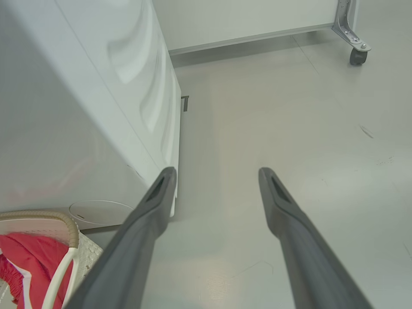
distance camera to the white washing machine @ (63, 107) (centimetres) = 20.1
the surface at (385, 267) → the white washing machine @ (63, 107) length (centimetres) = 48.0
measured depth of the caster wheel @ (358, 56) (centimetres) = 64.3
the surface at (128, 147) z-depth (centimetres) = 26.8
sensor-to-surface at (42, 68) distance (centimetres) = 17.3
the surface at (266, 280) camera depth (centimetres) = 31.8
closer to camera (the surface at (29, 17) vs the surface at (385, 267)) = surface at (29, 17)
